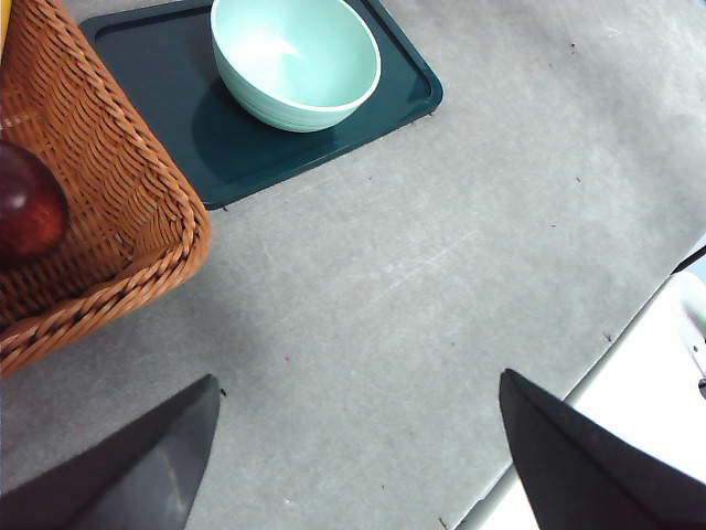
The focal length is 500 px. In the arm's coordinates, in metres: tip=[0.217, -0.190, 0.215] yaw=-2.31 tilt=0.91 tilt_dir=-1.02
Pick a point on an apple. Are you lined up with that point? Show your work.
Apple: at (33, 201)
Spot straight below the gripper: (251, 476)
Error right in the picture ≈ -0.122 m
Error up in the picture ≈ 0.109 m
Picture right, in the arm's axes = (cos(yaw), sin(yaw)) = (cos(-2.31), sin(-2.31)) = (-0.674, -0.739)
Picture up, in the arm's axes = (-sin(yaw), cos(yaw)) = (0.739, -0.674)
Move = error right * picture right + error up * picture up = -0.122 * (-0.674, -0.739) + 0.109 * (0.739, -0.674) = (0.163, 0.017) m
Goal = tip + move = (0.217, -0.190) + (0.163, 0.017) = (0.380, -0.173) m
Length of the move = sqrt(0.163^2 + 0.017^2) = 0.164 m
Lined up (within 0.02 m)? 0.164 >= 0.02, so no
